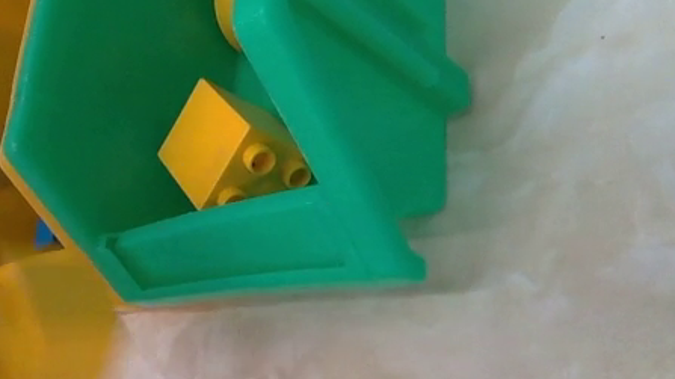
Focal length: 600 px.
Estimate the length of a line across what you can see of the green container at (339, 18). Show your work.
Real span: about 13.7 cm
Edge pixels: (15, 89), (468, 89)
Span in the image = 468 - 15 = 453 px
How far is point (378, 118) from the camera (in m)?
0.138
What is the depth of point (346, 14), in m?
0.120
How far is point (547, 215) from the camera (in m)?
0.146
